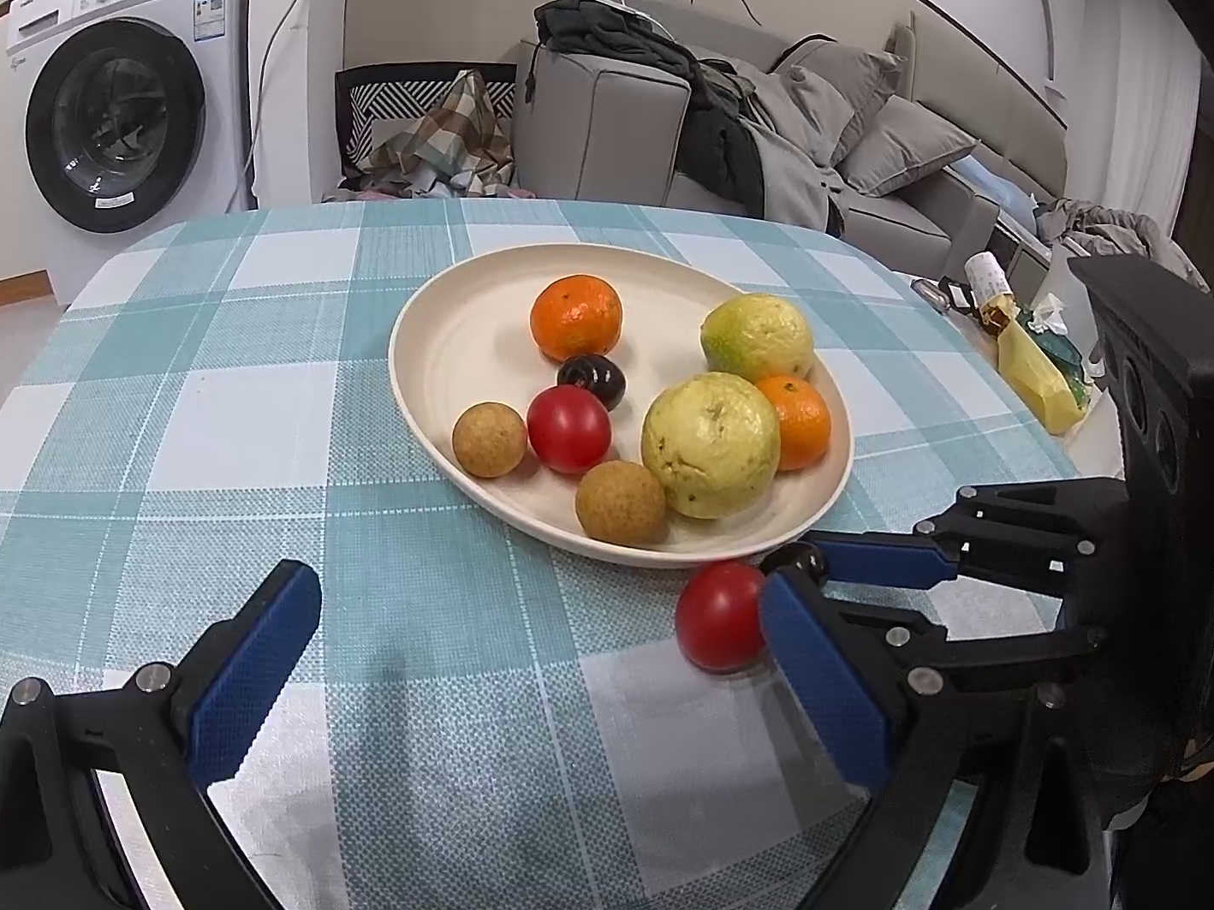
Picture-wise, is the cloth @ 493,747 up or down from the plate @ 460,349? down
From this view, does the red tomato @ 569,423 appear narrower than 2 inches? yes
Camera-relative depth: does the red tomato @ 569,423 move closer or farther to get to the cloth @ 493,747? closer
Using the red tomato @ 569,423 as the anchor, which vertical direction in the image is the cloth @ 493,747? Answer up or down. down
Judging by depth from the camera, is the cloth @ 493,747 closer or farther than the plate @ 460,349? closer
